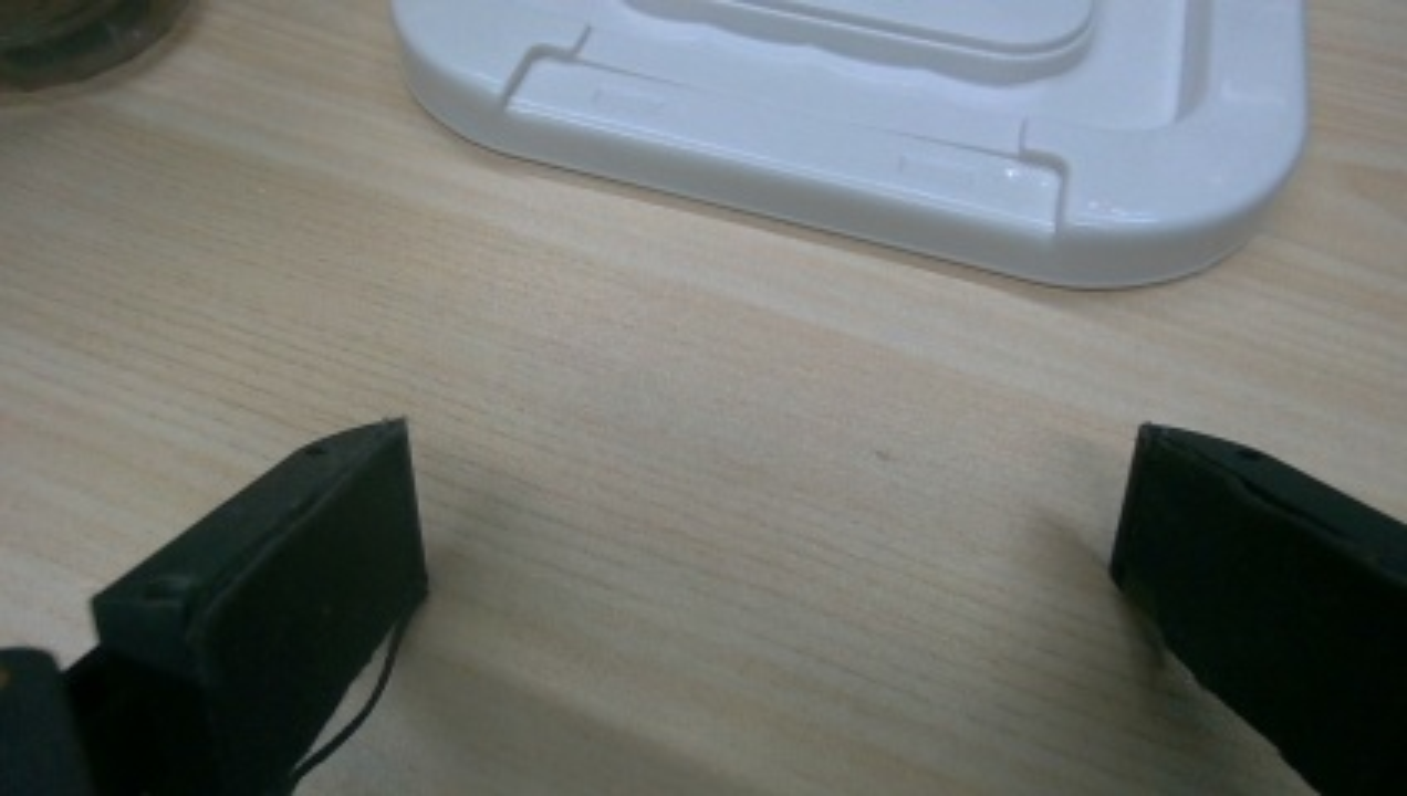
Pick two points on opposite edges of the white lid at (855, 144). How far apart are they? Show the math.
True span ≈ 13.8 cm
Endpoints: (482, 144), (1302, 144)
Span in pixels = 1302 - 482 = 820 px
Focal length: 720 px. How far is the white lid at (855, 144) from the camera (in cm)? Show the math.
Distance = focal length × true span / span in pixels = 720 × 13.8 / 820 = 12.1 cm
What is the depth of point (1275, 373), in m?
0.11
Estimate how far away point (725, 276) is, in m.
0.12
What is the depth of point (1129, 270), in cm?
11.4
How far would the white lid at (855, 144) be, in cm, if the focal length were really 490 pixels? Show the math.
Distance = focal length × true span / span in pixels = 490 × 13.8 / 820 = 8.2 cm
